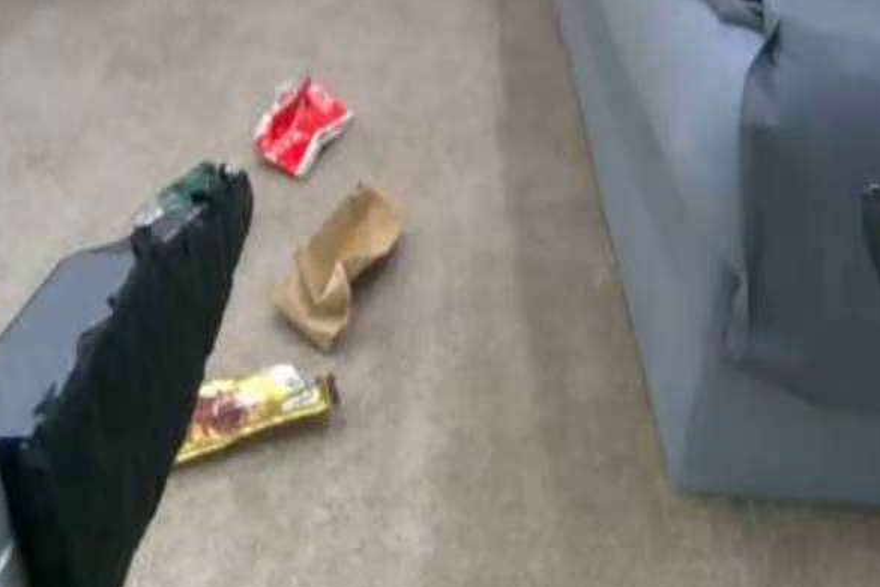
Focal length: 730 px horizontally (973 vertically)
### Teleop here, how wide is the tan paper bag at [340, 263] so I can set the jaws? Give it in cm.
7 centimeters

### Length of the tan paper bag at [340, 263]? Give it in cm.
16 centimeters

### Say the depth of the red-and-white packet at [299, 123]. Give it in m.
0.98 meters

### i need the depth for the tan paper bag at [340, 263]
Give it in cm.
70 centimeters

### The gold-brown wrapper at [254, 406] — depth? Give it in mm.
628 millimeters

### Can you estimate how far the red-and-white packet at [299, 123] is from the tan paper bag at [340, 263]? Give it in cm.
32 centimeters

